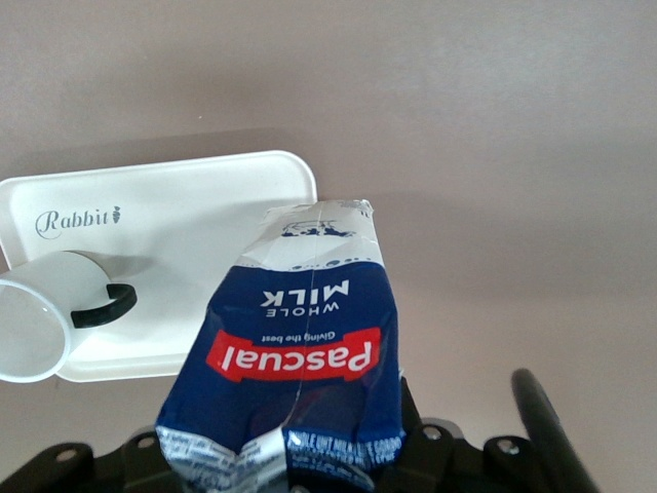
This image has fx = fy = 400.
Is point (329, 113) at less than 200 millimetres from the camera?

no

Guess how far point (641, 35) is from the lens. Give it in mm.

334 millimetres

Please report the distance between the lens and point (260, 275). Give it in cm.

18.1 centimetres

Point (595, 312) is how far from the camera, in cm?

41.5 centimetres

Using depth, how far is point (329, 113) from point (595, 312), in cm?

34.4 centimetres

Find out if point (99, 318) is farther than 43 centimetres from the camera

no

